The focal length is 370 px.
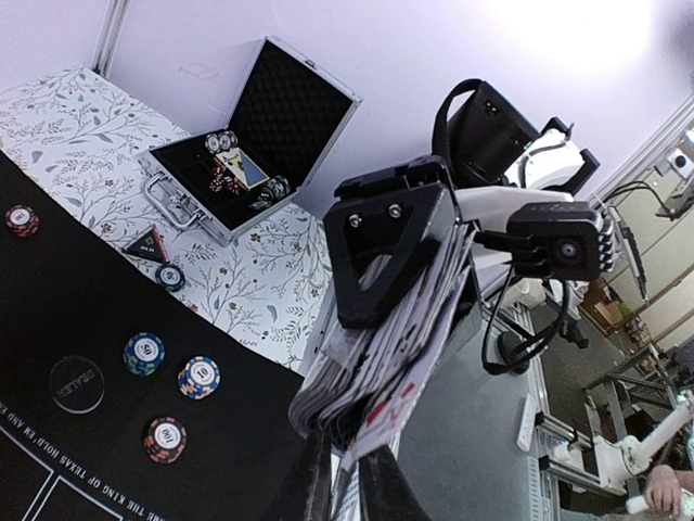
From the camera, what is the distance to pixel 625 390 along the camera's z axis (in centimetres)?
261.2

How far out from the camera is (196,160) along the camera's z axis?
59.7 centimetres

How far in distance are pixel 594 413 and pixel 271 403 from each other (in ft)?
11.348

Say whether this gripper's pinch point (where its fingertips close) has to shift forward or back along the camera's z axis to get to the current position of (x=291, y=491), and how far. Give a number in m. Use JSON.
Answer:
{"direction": "back", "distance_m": 0.030}

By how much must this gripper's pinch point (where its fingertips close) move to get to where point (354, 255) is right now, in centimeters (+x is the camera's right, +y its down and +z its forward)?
(0.5, -5.2, 9.0)

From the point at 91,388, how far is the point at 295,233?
0.423 m

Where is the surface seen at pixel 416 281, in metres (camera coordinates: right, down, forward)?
(0.028, 0.010, 0.139)

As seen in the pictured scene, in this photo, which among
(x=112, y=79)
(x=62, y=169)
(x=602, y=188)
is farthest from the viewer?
(x=112, y=79)

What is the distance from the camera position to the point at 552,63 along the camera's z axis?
50.0 cm

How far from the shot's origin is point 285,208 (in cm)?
67.2

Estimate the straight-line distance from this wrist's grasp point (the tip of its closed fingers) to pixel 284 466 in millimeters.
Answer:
336

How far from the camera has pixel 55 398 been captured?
0.267 meters

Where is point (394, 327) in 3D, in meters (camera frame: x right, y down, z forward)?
(0.017, 0.024, 0.123)

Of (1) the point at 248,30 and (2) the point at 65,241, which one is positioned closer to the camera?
(2) the point at 65,241

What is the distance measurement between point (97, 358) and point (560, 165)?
562 mm

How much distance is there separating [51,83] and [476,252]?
78.6 cm

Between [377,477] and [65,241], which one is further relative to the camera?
[65,241]

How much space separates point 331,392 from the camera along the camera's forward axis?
11.4 centimetres

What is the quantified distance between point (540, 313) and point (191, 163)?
3.523ft

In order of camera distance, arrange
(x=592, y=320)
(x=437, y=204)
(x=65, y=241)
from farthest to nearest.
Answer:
(x=592, y=320) → (x=65, y=241) → (x=437, y=204)

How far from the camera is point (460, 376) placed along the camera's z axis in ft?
2.116

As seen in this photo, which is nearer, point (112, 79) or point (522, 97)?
point (522, 97)

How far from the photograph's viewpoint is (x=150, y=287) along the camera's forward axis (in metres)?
0.415

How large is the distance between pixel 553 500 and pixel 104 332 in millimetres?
829

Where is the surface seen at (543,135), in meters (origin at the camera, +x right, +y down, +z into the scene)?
(0.248, -0.149, 0.395)

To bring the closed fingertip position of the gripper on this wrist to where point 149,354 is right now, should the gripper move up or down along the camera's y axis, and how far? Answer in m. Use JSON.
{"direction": "down", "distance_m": 0.050}

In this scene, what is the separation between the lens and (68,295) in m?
0.339
